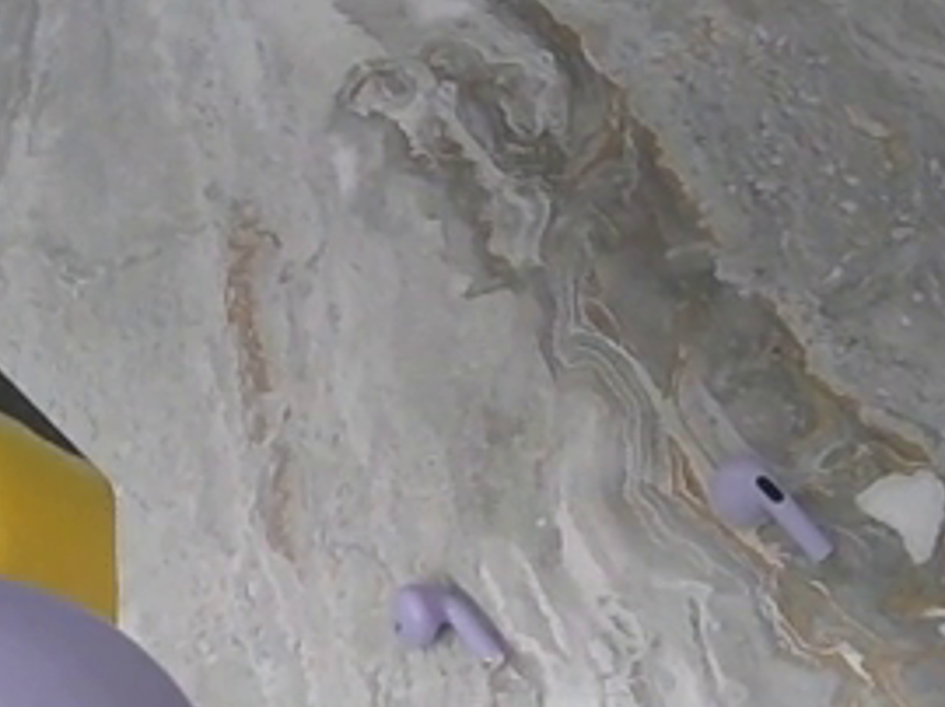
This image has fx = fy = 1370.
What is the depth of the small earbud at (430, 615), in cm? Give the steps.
Physical span ≈ 2.6 cm
Edges: (392, 608), (492, 628)
Apparent span = √((492 − 392)² + (628 − 608)²) = 102 px
Distance from the camera = focal length × physical span / apparent span = 1370 × 2.6 / 102 = 34.9 cm
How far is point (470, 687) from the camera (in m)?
0.344
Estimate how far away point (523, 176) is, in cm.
39.6
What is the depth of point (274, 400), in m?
0.404
